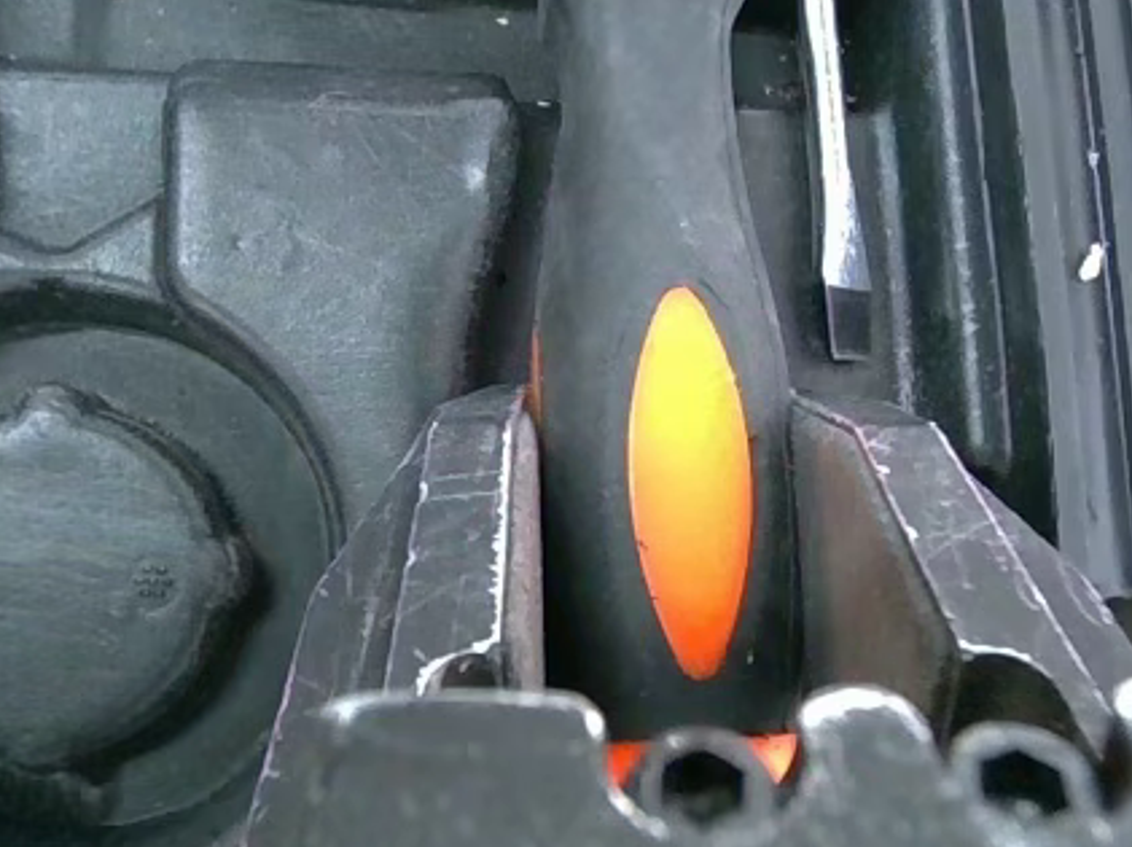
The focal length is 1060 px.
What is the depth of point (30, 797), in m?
0.089
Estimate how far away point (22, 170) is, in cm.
10.2
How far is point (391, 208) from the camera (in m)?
0.103
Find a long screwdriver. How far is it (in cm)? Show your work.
Pixel: (660, 383)
Edges: (543, 247), (753, 238)
Size in the image = sqrt((753 - 543)**2 + (247 - 238)**2) = 210 px
Real size ~ 2.0 cm
Distance = focal length * real size / size in the image = 1060 * 2.0 / 210 = 10.1 cm
